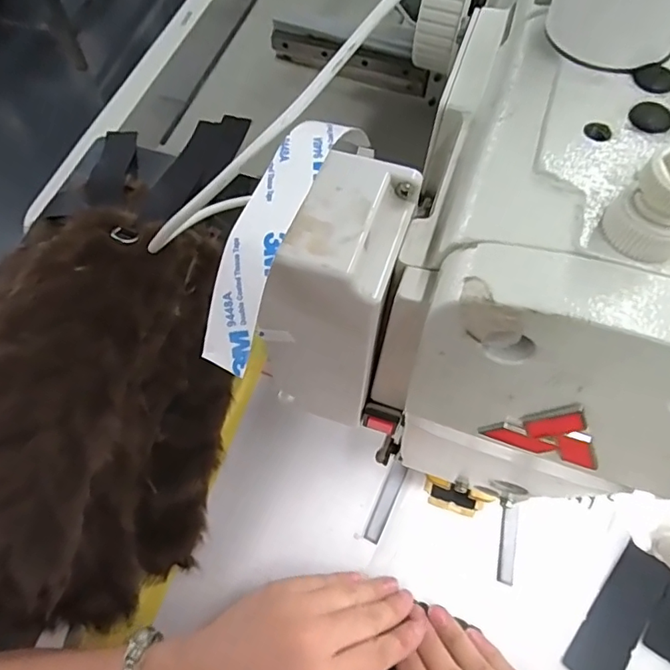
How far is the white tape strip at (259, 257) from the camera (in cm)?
16.1
